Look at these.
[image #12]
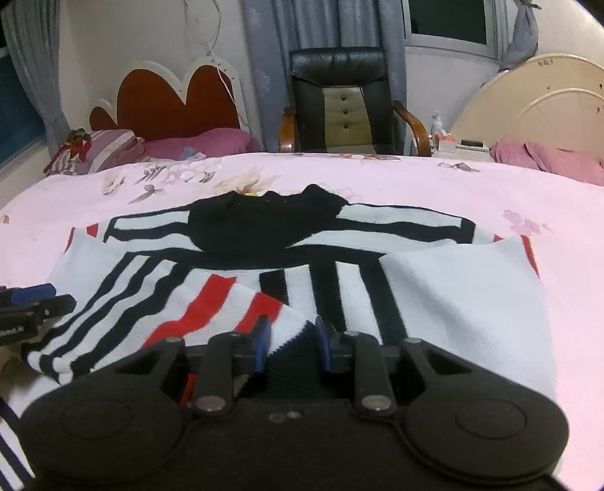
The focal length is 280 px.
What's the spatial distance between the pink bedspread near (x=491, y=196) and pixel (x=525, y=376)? Straight line: 196 mm.
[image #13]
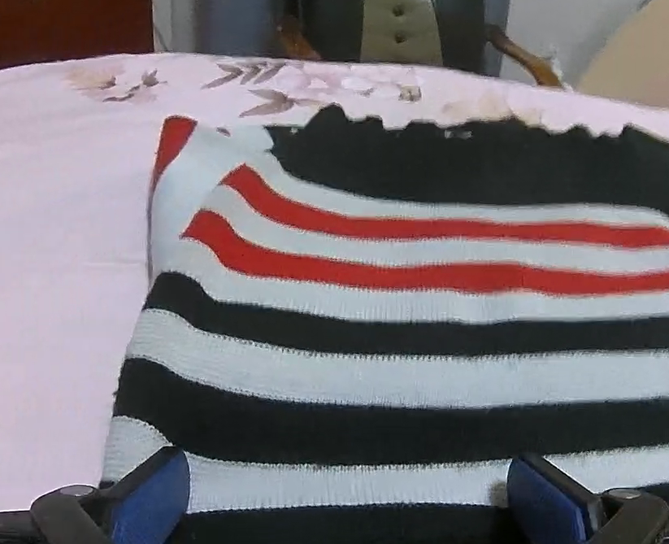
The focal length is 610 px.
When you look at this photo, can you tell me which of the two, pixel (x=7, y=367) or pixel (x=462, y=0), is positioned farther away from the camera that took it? Pixel (x=462, y=0) is farther.
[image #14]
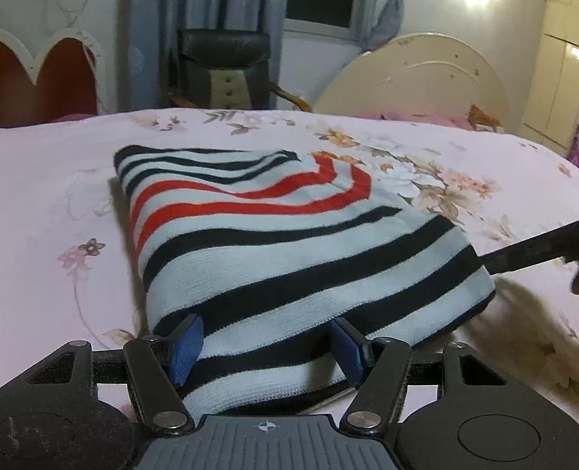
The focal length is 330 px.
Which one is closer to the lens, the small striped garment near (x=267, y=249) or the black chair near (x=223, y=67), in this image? The small striped garment is the nearer one.
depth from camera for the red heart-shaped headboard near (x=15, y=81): About 1088 mm from the camera.
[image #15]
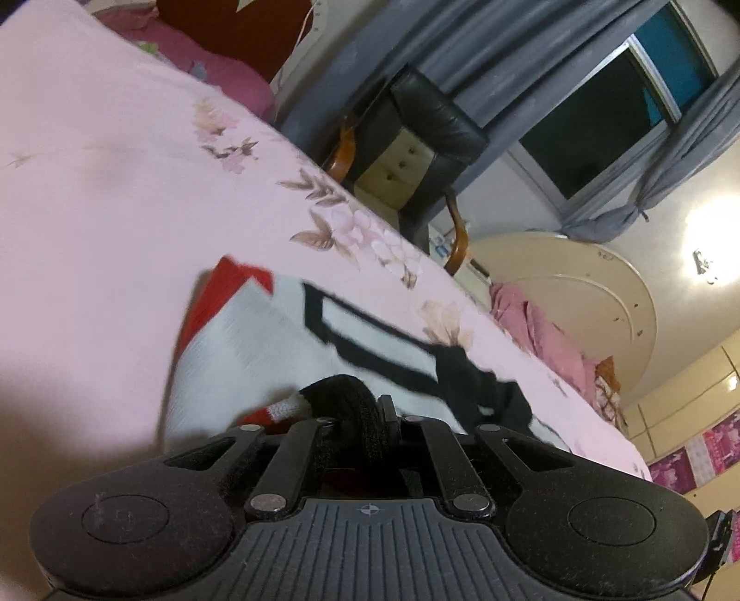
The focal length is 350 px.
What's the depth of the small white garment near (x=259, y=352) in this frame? The depth is 155 mm.
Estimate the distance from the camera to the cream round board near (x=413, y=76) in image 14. Around 1914 mm.
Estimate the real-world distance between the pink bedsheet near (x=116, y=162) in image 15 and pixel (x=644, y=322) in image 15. I get 2484 mm.
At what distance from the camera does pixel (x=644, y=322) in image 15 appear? Its depth is about 1731 mm.
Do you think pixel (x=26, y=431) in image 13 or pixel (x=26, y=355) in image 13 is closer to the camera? Should be pixel (x=26, y=431) in image 13.
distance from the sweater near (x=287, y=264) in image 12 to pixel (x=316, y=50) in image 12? It comes to 1226 mm.
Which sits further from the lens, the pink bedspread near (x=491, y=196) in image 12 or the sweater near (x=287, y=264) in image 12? The pink bedspread, by depth.
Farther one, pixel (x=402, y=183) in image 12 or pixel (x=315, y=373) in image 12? Pixel (x=402, y=183) in image 12 is the more distant one.
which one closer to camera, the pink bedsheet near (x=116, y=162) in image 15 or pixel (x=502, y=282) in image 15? The pink bedsheet near (x=116, y=162) in image 15 is closest.
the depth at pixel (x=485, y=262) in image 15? I'd estimate 1662 mm.
